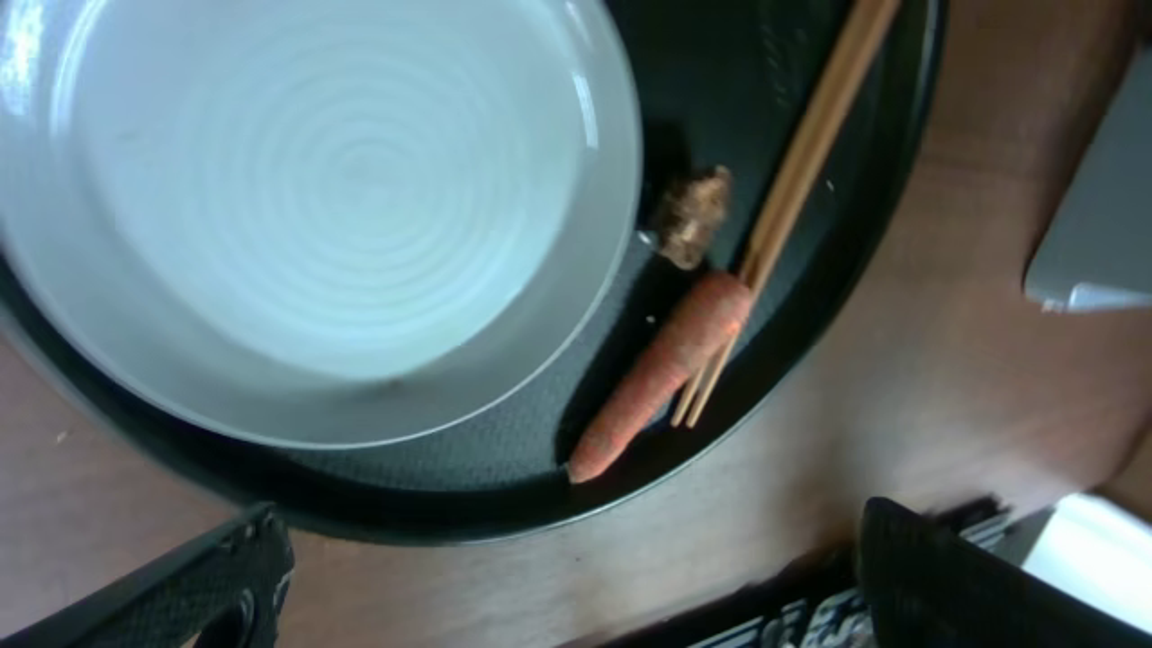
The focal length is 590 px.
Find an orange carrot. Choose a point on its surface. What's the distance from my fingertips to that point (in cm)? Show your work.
Where the fingertips would meet: pixel (571, 532), depth ≈ 9.5 cm
Orange carrot: pixel (710, 314), depth ≈ 26.4 cm
Forward = object depth - fingertip depth = 26.4 - 9.5 = 16.9 cm
Right of the fingertips ≈ 6.1 cm
Down from the fingertips ≈ -3.9 cm
Total distance = √(forward² + right² + down²) = √(16.9² + 6.1² + (-3.9)²) = 18.4 cm
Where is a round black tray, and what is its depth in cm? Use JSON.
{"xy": [465, 485], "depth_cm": 27.6}
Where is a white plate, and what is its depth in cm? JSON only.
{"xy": [317, 180], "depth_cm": 18.9}
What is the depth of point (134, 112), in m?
0.16
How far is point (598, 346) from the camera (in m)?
0.28
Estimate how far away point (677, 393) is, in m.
0.32
